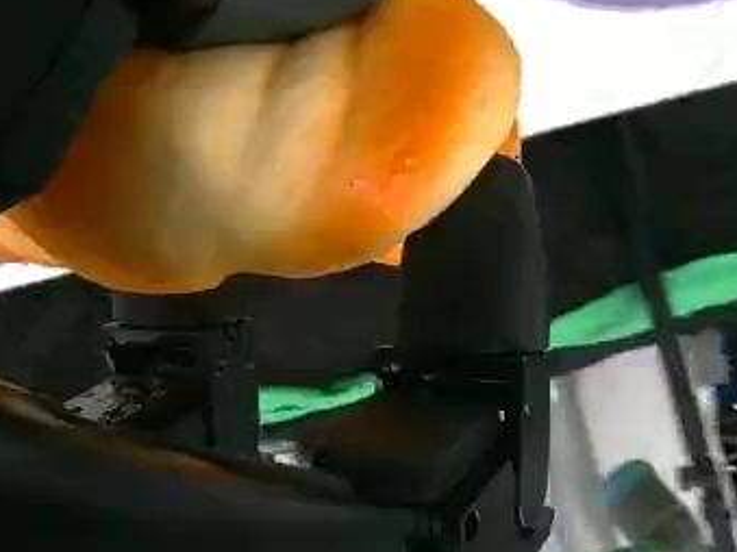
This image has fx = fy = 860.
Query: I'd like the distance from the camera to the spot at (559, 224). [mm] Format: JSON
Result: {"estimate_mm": 834}
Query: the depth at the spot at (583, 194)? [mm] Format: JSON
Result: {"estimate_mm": 835}
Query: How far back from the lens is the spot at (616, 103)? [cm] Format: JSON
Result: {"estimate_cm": 47.4}
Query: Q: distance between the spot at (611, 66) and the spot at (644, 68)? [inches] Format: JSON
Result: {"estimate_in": 1.0}
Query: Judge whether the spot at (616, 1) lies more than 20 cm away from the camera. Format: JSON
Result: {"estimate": true}
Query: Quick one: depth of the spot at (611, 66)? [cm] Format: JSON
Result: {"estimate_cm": 40.7}
